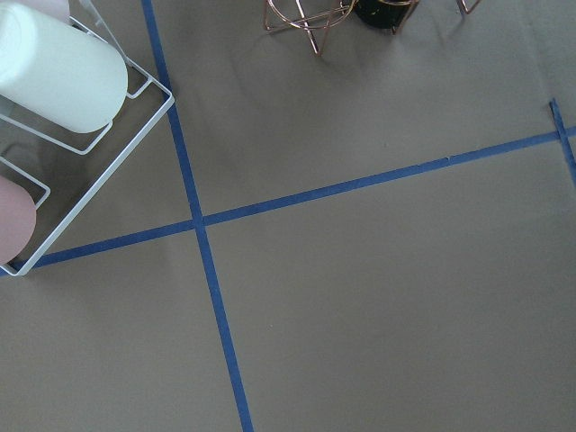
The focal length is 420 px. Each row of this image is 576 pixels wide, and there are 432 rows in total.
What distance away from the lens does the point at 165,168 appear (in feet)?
1.370

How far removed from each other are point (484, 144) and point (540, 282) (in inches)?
6.10

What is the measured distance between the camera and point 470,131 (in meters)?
0.446

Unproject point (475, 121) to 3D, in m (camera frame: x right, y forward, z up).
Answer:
(0.200, 0.448, 0.103)

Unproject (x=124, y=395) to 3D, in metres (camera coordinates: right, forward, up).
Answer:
(-0.154, 0.392, -0.166)

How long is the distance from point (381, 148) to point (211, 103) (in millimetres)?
182

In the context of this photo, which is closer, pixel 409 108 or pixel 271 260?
pixel 271 260

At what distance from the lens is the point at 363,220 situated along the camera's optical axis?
1.403 feet

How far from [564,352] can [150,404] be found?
0.416 metres

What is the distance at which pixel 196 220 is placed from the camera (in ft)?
1.361

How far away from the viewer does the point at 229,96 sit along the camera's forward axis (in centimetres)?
43.0

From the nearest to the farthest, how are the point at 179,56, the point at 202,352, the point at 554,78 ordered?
the point at 202,352 → the point at 179,56 → the point at 554,78

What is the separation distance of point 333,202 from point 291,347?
0.491ft

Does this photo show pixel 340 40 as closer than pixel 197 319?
No

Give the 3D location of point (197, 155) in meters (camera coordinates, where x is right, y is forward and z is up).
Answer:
(-0.091, 0.422, 0.064)

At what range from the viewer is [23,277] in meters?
0.396

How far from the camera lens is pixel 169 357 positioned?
15.71 inches

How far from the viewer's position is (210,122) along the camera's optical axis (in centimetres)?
42.6

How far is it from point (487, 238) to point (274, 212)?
222 millimetres

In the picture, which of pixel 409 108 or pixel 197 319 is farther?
pixel 409 108

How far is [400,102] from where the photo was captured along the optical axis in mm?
444

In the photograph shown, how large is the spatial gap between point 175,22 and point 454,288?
397 mm

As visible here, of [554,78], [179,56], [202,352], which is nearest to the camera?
[202,352]
